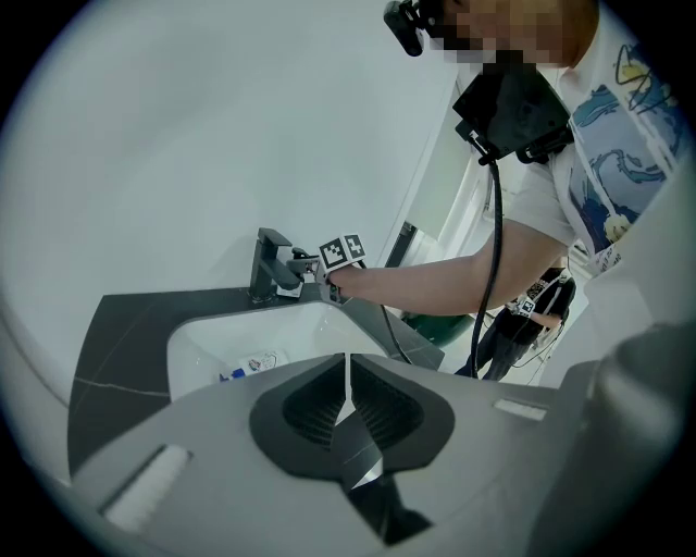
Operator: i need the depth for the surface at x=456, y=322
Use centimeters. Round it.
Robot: about 160 cm
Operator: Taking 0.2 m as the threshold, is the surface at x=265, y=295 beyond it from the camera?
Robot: yes
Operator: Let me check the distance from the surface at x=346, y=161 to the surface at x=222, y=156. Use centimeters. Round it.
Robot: about 34 cm
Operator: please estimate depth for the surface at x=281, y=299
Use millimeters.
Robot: about 438 mm
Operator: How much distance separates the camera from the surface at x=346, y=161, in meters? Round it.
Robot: about 0.44 m
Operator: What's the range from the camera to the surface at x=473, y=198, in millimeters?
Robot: about 2192 mm
